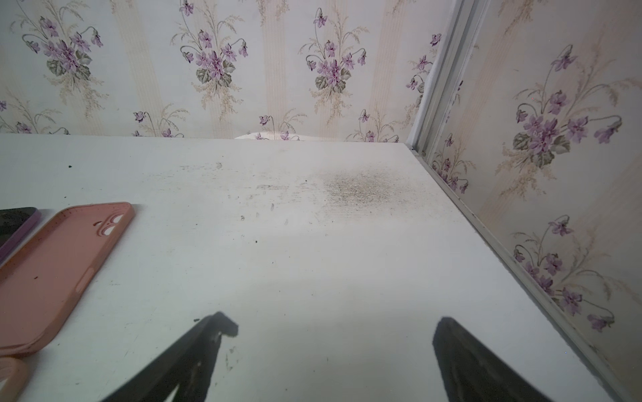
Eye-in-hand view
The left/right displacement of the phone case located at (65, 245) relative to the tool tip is 263 millimeters to the left.
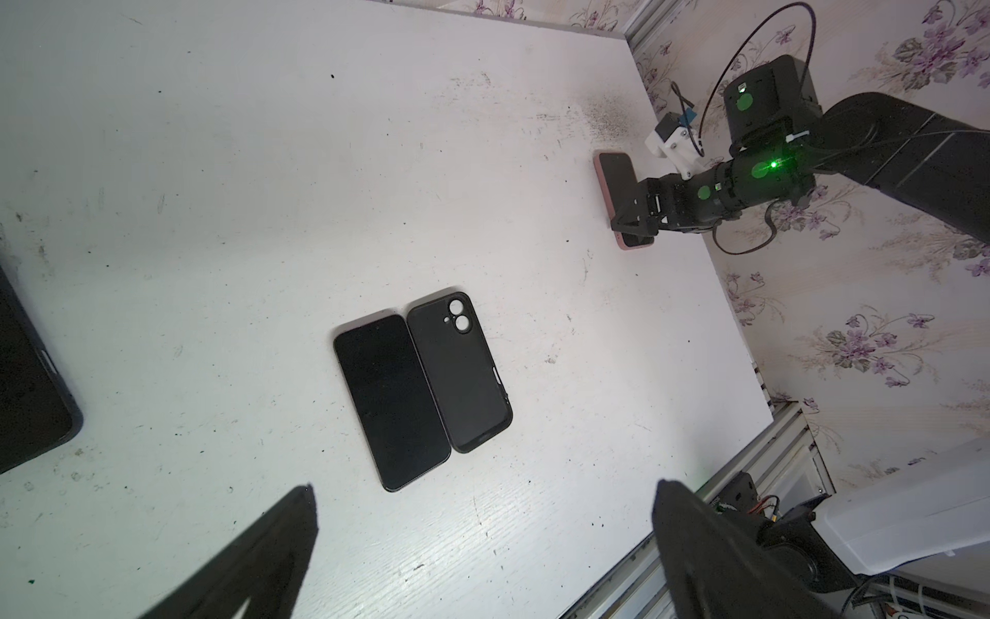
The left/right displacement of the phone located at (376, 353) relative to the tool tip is 105 millimeters to the left.
